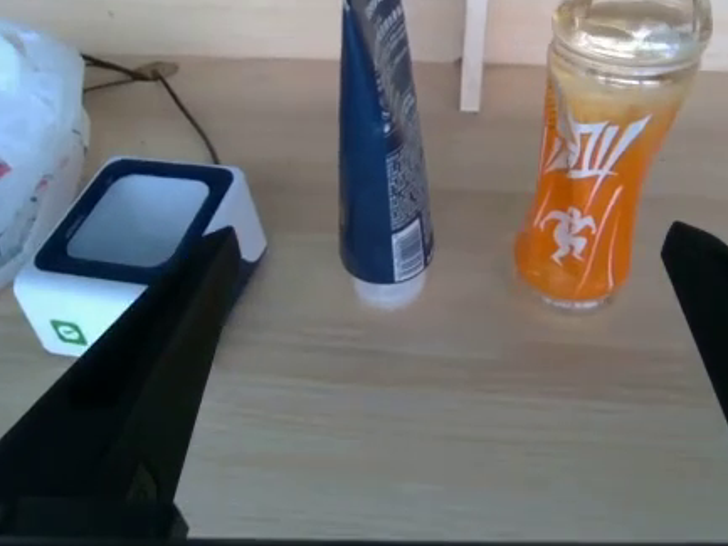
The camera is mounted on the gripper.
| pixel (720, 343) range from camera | 9.5 cm |
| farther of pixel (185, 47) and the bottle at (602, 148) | Pixel (185, 47) |
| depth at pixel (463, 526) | 24.9 cm |
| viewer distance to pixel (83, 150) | 46.4 cm |
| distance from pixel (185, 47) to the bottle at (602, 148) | 50.7 cm |
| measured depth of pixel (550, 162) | 27.8 cm |
